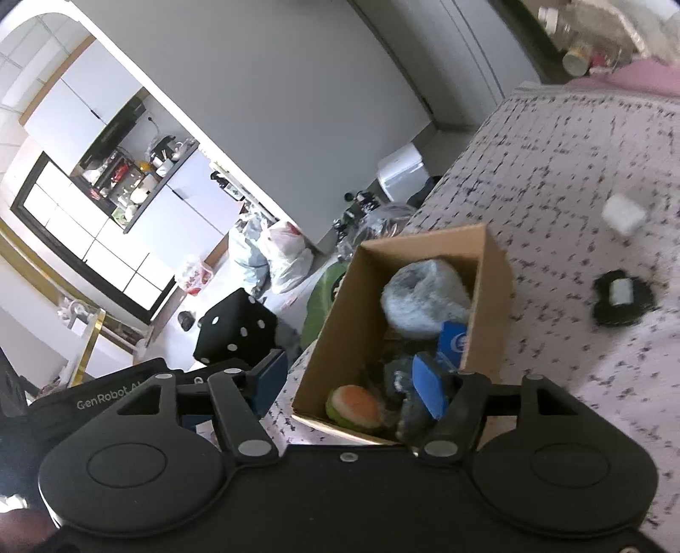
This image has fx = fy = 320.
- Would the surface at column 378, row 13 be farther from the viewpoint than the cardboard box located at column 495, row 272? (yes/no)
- Yes
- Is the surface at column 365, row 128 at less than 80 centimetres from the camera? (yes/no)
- No
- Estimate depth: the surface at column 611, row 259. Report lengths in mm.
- Somewhere near 242 millimetres.
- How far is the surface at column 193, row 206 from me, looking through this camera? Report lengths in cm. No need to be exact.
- Depth: 214 centimetres.
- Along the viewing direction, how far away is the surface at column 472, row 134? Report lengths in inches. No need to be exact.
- About 52 inches.
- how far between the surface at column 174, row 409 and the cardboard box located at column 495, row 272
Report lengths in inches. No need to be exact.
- I get 10 inches.
